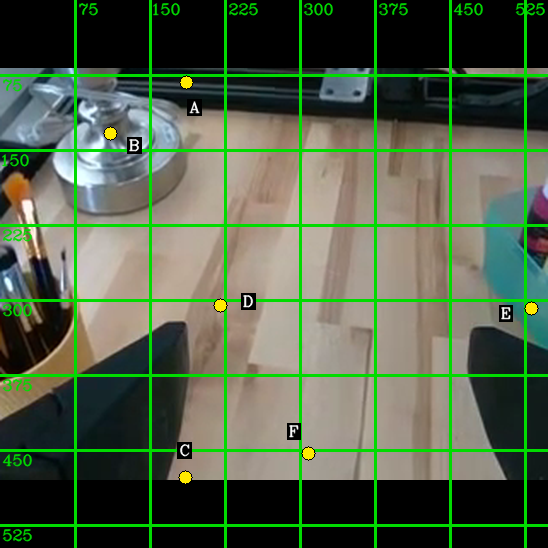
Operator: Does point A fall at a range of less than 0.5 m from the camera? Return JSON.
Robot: {"answer": false}
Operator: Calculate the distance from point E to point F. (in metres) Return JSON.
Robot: {"answer_m": 0.189}
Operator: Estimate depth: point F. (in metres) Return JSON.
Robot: {"answer_m": 0.361}
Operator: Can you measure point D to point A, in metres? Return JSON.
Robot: {"answer_m": 0.337}
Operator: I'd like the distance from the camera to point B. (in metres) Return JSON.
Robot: {"answer_m": 0.513}
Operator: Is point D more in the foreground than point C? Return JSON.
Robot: {"answer": false}
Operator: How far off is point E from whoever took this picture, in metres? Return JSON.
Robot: {"answer_m": 0.393}
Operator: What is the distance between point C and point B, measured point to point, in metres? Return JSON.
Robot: {"answer_m": 0.319}
